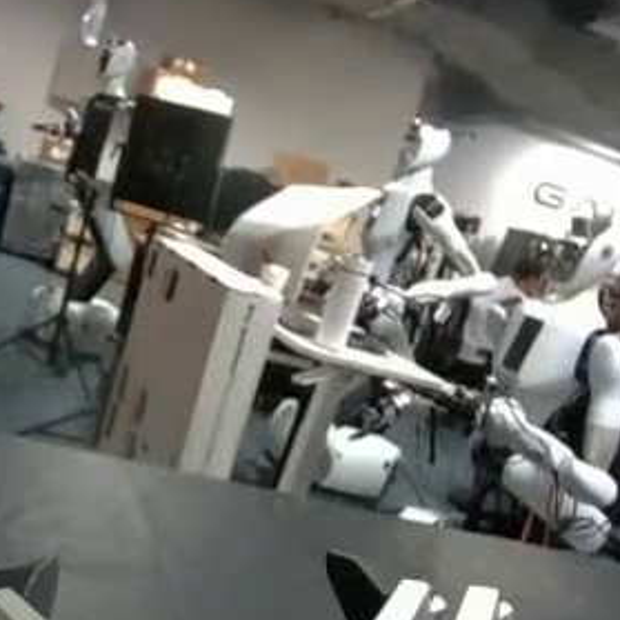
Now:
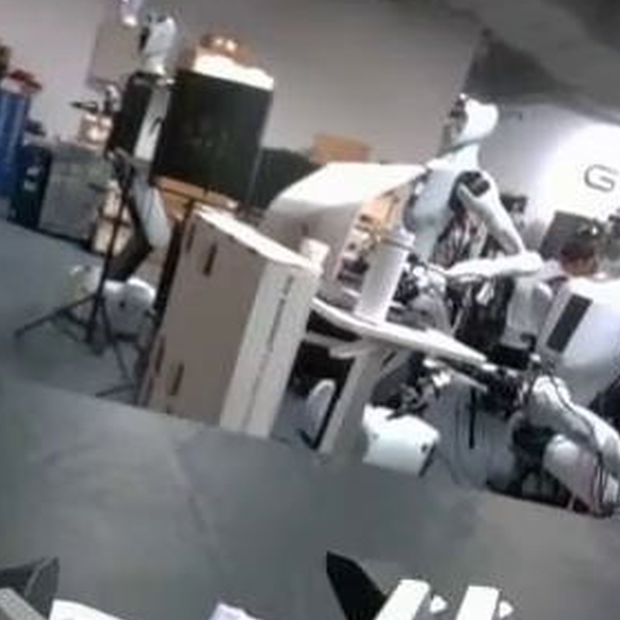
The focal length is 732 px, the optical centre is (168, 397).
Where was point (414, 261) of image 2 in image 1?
[373, 282]
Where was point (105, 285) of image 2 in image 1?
[68, 306]
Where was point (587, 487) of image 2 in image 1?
[544, 504]
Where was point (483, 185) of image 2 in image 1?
[438, 207]
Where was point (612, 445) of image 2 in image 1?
[567, 464]
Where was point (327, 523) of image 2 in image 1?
[288, 567]
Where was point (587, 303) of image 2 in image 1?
[540, 324]
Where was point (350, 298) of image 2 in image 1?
[311, 324]
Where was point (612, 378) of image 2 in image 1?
[565, 398]
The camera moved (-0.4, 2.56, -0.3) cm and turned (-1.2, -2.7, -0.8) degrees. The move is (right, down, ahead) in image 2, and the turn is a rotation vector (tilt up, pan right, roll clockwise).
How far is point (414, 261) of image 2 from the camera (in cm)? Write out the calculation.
Match in image 1: (373, 282)
Lens distortion: small
Corrected for the turn = (373, 282) rotated by (1.2, 2.7, 0.8) degrees = (413, 268)
Shift in y = 268 - 261 = 7 px, too small to triangulate
Depth by eye: about 272.3 cm
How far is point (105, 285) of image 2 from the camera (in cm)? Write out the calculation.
Match in image 1: (68, 306)
Lens distortion: small
Corrected for the turn = (68, 306) rotated by (1.2, 2.7, 0.8) degrees = (104, 290)
Shift in y = 290 - 285 = 5 px, too small to triangulate
Depth by eye: about 375.3 cm
